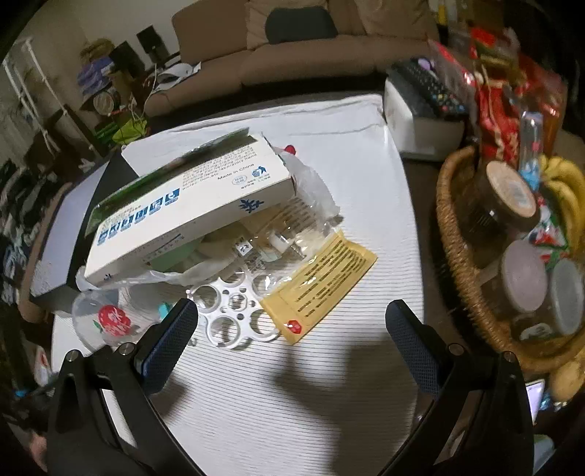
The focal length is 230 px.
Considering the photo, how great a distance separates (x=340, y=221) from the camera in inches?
12.80

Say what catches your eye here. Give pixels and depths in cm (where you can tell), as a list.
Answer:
- yellow card (325,282): 27.1 cm
- sofa (292,47): 87.4 cm
- white ring holder (234,311)
- wicker basket (460,256): 16.4 cm
- remote (436,89): 22.9 cm
- white striped cloth (278,395): 22.5 cm

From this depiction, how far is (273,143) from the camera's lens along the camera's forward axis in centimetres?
44.8

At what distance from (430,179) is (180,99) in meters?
1.191

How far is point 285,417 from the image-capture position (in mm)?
208

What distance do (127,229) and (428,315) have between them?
38.2 cm

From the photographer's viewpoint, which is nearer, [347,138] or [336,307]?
[336,307]

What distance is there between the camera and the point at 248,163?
224 millimetres

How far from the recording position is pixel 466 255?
6.42 inches

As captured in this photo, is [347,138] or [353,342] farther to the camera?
[347,138]

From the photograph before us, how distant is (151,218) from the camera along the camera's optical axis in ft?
0.710

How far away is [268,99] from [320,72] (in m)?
0.290

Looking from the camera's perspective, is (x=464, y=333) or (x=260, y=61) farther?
(x=260, y=61)

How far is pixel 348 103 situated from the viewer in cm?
41.5

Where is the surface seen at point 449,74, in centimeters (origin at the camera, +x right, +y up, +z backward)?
(24.1, 24.4, -21.1)

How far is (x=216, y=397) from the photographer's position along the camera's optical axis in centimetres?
23.2

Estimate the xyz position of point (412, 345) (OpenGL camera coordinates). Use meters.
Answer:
(0.051, -0.046, -0.077)

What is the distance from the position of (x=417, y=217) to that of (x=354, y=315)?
0.173 metres
